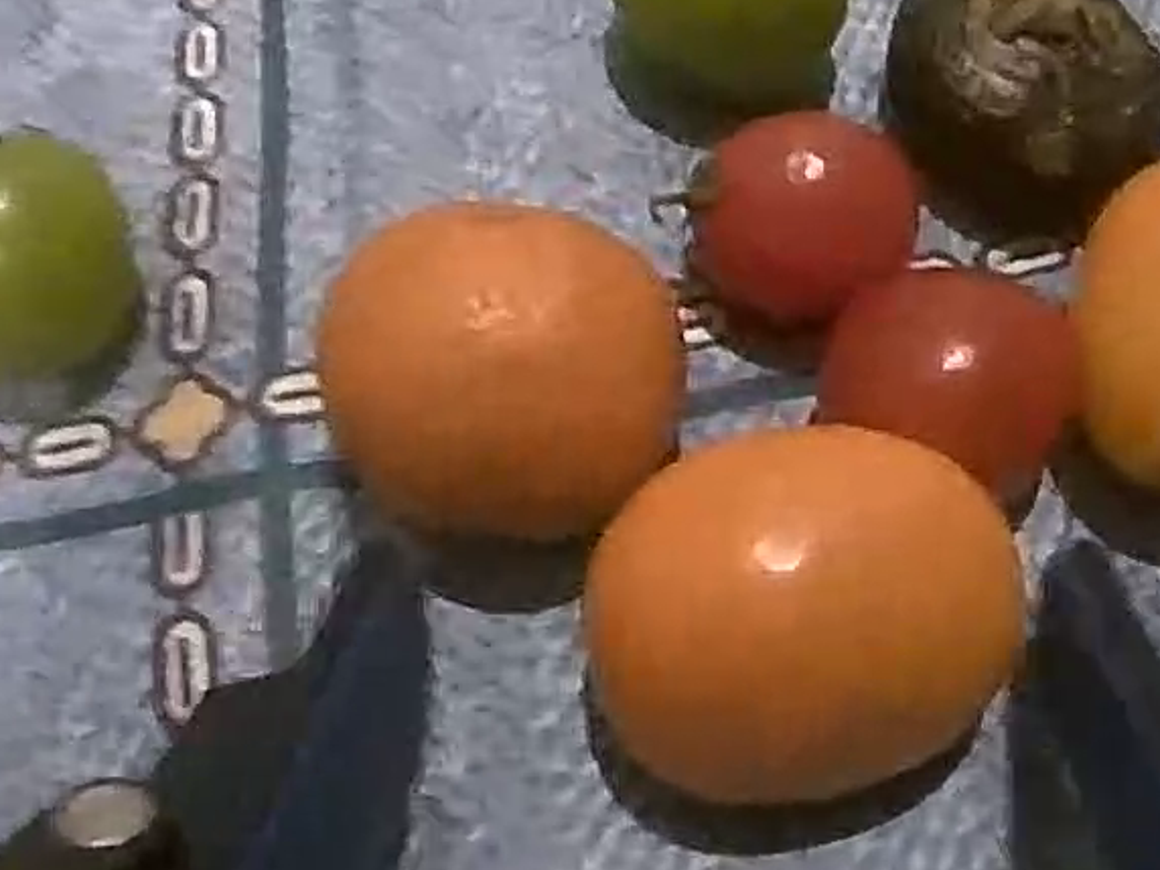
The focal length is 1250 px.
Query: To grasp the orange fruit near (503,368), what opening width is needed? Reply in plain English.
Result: The orange fruit near (503,368) measures 0.037 m across.
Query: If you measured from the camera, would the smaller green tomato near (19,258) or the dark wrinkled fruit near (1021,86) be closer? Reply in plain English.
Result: In the comparison between the smaller green tomato near (19,258) and the dark wrinkled fruit near (1021,86), the closer to the camera is the smaller green tomato.
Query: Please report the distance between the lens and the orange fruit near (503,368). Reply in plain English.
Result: The camera's distance to the orange fruit near (503,368) comes out to 0.116 m.
